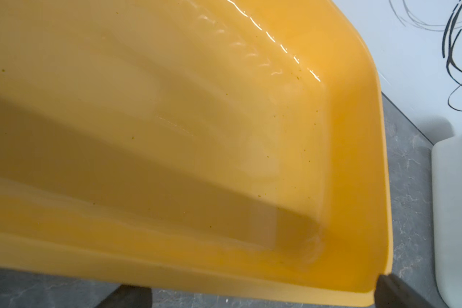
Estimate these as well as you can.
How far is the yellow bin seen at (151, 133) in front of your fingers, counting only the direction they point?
Roughly 0.089 m

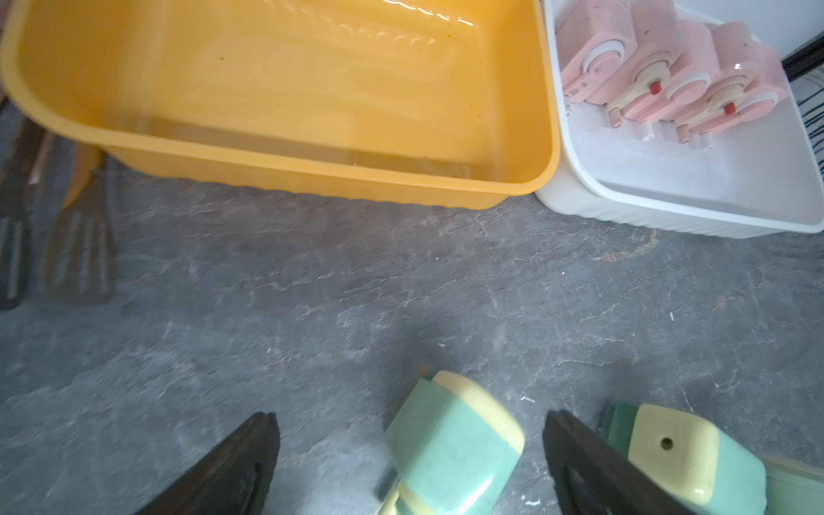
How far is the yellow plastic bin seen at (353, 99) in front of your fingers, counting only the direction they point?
Roughly 0.248 m

